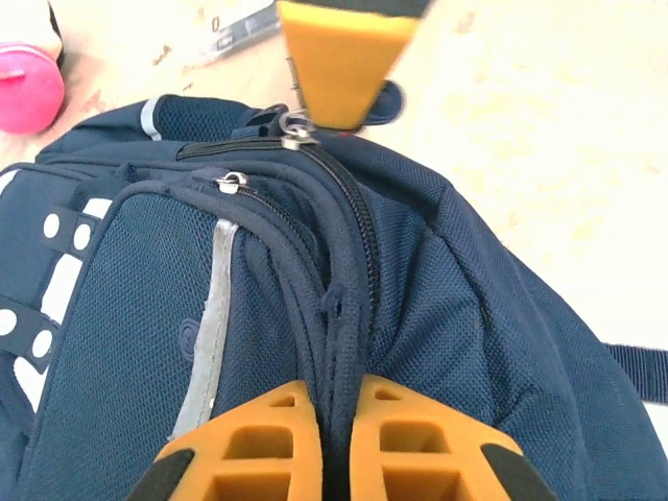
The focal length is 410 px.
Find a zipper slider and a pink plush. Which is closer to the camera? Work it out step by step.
Zipper slider: pixel (297, 127), depth ≈ 12.0 cm
Pink plush: pixel (31, 78), depth ≈ 41.0 cm
Comparison: 12.0 < 41.0
Closer: zipper slider
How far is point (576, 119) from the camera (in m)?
0.25
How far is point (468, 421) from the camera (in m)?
0.07
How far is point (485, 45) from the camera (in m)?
0.29
